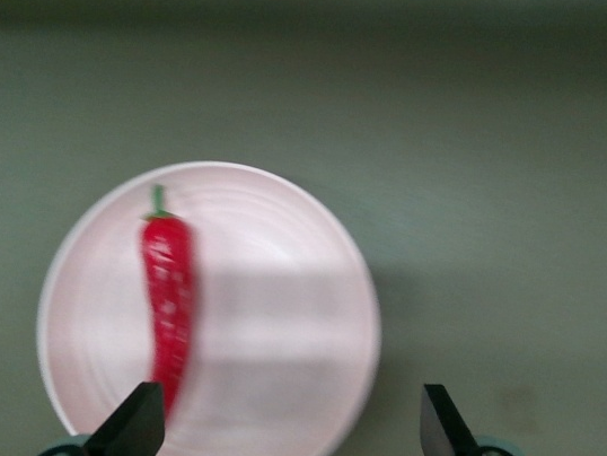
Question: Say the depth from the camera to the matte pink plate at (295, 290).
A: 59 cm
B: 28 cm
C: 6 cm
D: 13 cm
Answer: B

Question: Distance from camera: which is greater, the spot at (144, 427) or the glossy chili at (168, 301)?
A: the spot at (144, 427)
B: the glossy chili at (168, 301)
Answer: B

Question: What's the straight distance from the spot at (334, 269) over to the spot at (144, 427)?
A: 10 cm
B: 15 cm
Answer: B

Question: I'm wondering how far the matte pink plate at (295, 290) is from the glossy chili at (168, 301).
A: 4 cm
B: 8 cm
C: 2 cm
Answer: B

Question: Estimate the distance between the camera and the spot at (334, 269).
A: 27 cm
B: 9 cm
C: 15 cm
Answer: A

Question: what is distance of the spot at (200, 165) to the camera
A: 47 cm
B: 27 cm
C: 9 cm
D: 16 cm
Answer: B

